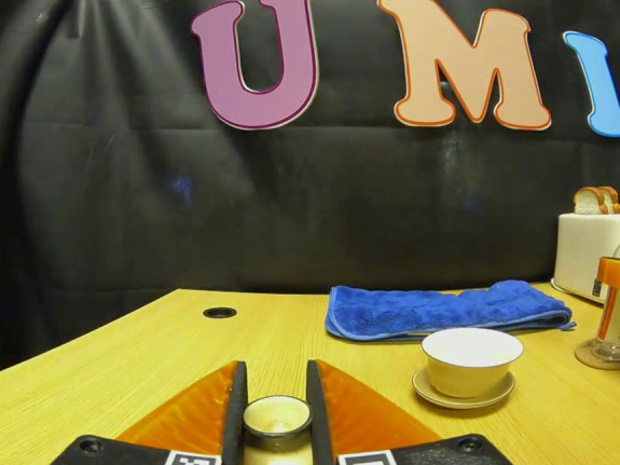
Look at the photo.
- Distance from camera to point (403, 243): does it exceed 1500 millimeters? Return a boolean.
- False
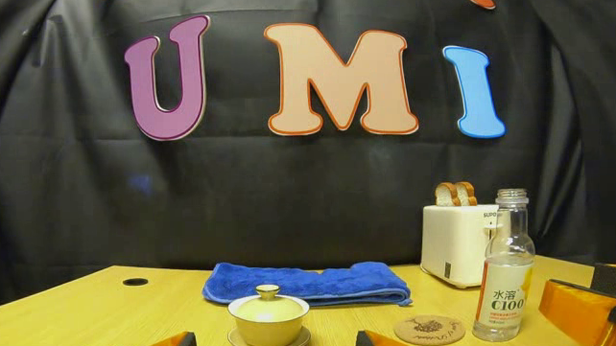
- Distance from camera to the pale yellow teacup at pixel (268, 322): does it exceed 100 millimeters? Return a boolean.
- True
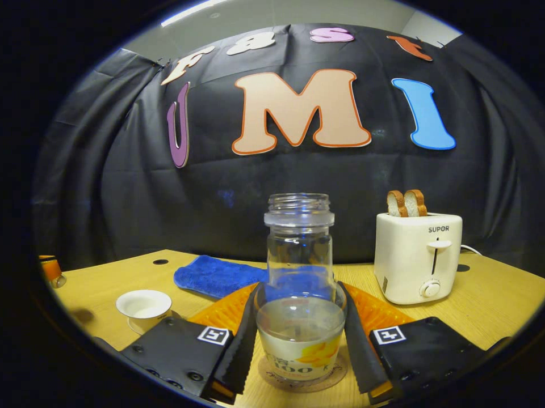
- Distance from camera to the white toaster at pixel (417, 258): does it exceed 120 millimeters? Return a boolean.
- True
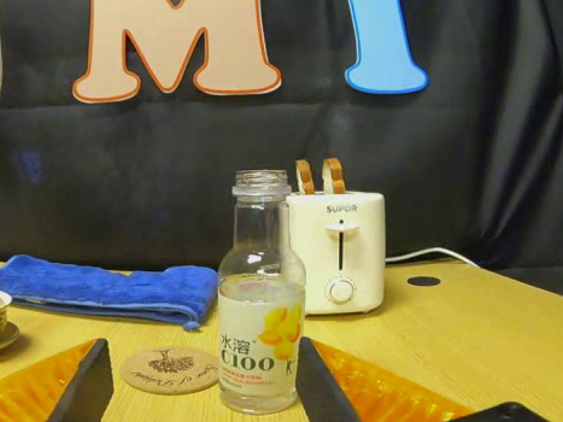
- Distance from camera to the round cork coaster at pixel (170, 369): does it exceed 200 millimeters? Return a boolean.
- True
